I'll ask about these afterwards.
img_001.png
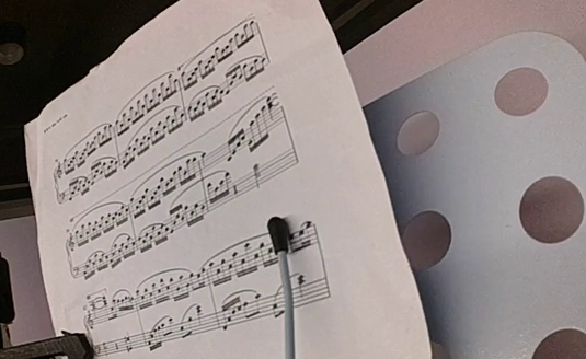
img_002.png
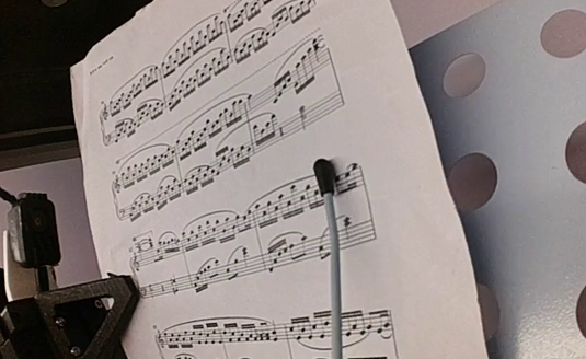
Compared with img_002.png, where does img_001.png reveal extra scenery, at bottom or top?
Top
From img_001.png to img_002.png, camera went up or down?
Down
